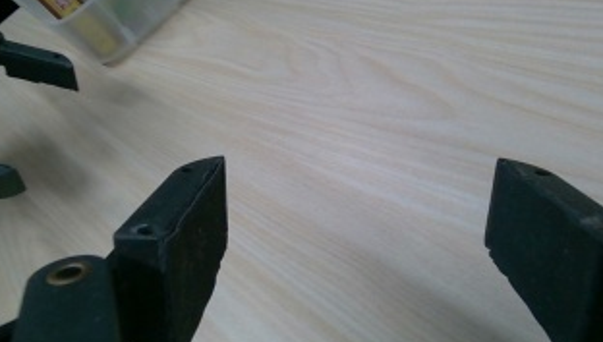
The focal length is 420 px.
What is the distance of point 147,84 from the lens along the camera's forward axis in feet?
1.00

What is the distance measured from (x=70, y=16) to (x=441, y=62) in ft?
0.85

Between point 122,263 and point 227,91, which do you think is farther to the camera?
point 227,91

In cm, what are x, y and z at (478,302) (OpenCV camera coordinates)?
(5.9, 4.3, 13.8)

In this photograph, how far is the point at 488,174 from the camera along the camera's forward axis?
0.16m

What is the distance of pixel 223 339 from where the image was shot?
0.17 metres

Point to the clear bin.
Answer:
[136,8]

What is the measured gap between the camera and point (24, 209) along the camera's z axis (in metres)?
0.28

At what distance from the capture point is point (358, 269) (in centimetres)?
16.2

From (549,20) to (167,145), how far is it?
0.21 meters

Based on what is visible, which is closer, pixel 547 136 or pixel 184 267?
pixel 184 267

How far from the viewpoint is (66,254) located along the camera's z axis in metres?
0.24

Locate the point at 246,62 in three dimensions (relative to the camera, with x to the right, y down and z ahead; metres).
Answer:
(-0.035, -0.070, 0.270)

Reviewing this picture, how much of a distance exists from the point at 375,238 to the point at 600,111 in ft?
0.33

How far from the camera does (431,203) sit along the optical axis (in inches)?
6.46

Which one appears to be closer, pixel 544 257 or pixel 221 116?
pixel 544 257

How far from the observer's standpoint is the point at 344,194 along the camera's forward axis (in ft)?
0.60

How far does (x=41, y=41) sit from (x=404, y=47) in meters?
0.41
